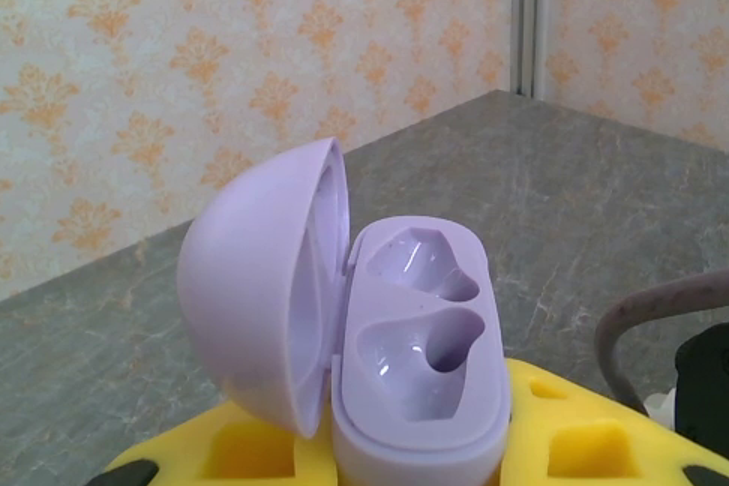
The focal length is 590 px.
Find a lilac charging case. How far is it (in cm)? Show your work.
Pixel: (395, 377)
Opposite edges: (231, 184), (497, 474)
Span in pixels = sqrt((497 - 231)^2 + (474 - 184)^2) = 394 px
Actual span: about 4.4 cm
Distance from the camera = focal length * actual span / span in pixels = 590 * 4.4 / 394 = 6.6 cm
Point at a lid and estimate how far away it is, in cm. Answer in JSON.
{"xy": [261, 260], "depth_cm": 6.1}
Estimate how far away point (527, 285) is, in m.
0.485
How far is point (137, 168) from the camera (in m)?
0.559
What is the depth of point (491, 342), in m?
0.073
